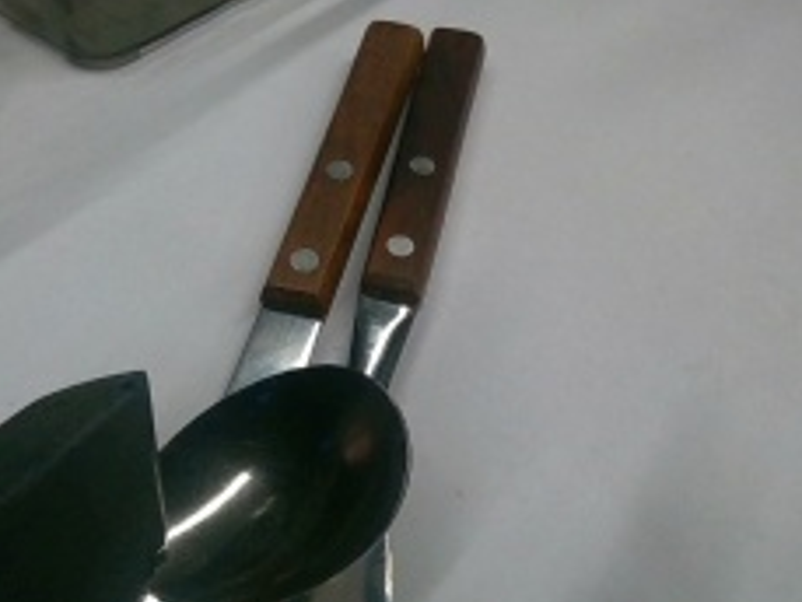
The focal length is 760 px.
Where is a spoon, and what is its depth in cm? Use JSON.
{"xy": [285, 463], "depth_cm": 12.3}
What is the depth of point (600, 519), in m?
0.140
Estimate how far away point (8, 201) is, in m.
0.168
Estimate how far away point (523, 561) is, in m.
0.133
